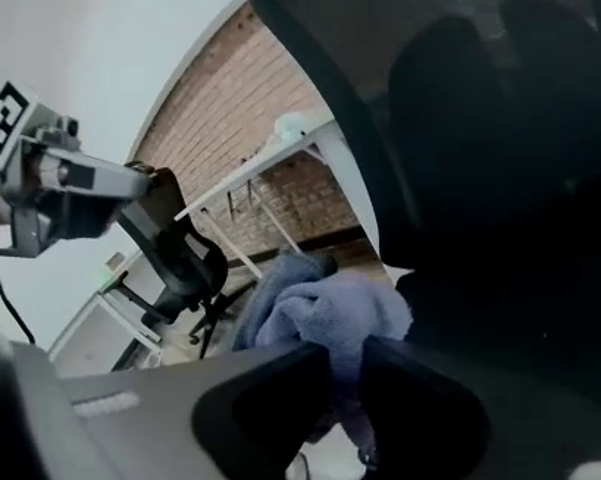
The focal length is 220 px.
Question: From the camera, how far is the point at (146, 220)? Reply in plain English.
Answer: In camera coordinates, the point at (146, 220) has a depth of 0.97 metres.

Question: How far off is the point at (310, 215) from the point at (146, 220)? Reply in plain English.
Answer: In the real scene, the point at (146, 220) and the point at (310, 215) are separated by 0.91 metres, point to point.

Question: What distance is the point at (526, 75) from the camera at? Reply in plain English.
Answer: The point at (526, 75) sits 0.13 metres from the camera.

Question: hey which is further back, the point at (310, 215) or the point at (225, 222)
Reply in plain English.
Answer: Depth comparison of the point at (310, 215) and the point at (225, 222): the farther is the point at (225, 222).

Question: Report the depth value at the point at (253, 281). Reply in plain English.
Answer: The distance from the camera to the point at (253, 281) is 1.61 metres.

